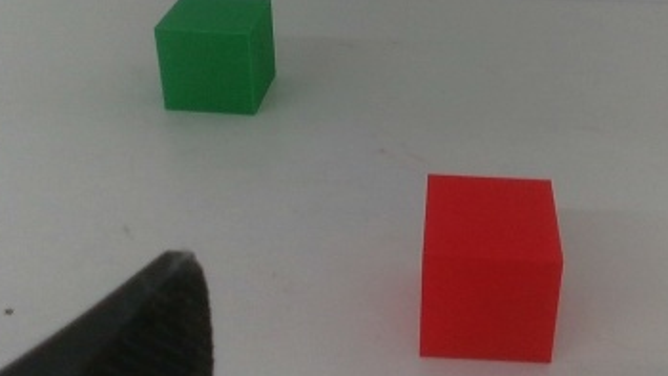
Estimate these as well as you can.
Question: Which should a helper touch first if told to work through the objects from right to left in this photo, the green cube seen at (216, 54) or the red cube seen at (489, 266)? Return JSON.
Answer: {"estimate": "the red cube"}

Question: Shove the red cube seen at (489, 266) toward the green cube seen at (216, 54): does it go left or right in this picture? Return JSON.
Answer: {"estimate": "left"}

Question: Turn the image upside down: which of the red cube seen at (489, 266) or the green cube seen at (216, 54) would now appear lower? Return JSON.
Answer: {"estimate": "the green cube"}

